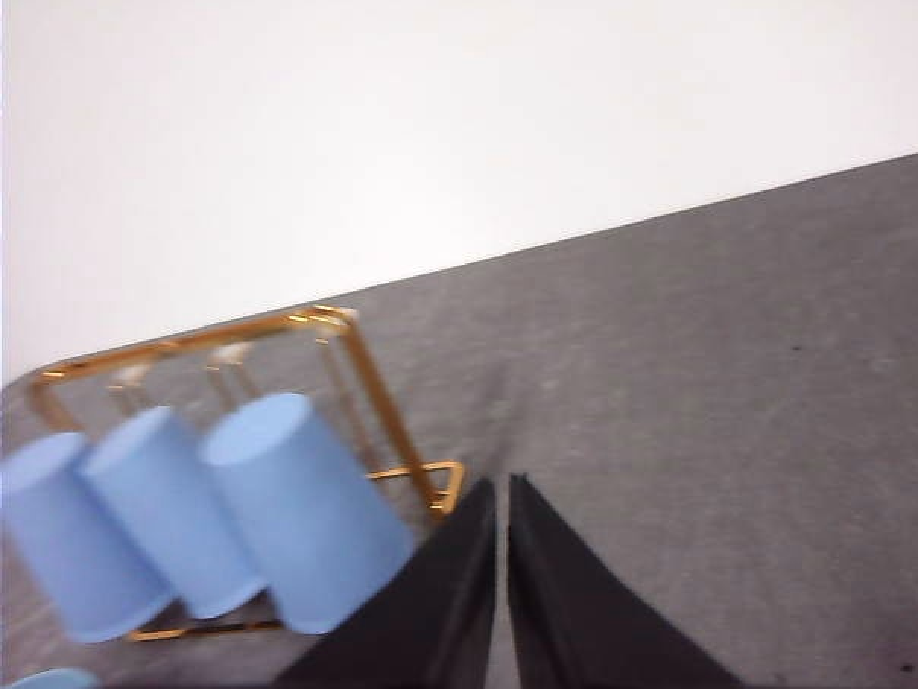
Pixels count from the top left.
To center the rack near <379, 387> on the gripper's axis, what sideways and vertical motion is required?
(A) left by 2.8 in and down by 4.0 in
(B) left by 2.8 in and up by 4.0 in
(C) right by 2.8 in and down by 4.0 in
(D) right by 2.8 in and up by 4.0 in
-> (A)
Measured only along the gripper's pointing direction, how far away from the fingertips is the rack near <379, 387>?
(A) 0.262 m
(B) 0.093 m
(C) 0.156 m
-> (A)
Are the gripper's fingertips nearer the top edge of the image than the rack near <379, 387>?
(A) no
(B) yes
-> (A)
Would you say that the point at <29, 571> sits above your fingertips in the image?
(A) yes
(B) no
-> (B)
